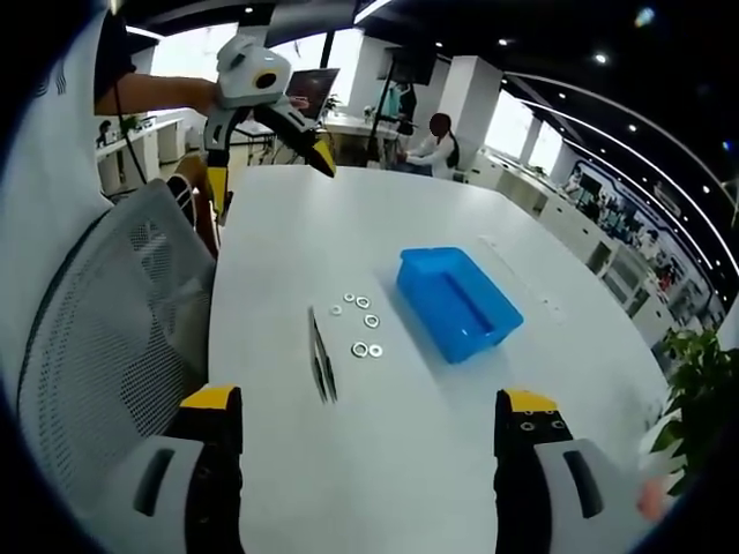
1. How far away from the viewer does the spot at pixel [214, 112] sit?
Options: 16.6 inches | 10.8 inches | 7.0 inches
7.0 inches
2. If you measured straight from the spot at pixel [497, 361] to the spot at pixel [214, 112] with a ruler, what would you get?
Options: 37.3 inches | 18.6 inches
18.6 inches
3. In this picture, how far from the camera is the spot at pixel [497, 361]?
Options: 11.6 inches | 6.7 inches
11.6 inches
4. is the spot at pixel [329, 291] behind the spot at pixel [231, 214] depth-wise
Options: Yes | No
No
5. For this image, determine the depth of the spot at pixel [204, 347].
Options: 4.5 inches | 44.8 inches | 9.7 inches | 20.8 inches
9.7 inches
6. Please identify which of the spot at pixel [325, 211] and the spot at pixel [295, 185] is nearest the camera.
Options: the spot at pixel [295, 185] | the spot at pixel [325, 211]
the spot at pixel [325, 211]
